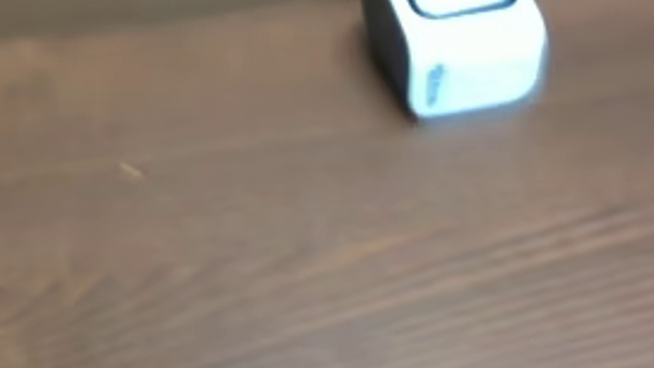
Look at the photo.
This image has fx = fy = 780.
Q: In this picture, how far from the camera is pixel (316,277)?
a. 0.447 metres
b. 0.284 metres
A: a
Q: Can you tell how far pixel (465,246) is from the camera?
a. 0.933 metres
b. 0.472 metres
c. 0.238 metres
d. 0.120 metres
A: b
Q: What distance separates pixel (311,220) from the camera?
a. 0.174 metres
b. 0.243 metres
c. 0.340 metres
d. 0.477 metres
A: d
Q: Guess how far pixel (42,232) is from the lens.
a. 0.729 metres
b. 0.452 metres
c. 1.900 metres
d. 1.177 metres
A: b
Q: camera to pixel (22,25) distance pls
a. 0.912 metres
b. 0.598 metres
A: b
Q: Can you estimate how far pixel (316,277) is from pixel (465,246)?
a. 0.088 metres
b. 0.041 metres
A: a
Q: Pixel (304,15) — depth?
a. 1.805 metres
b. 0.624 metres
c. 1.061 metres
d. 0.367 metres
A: b
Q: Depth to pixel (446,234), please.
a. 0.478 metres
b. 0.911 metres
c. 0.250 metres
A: a
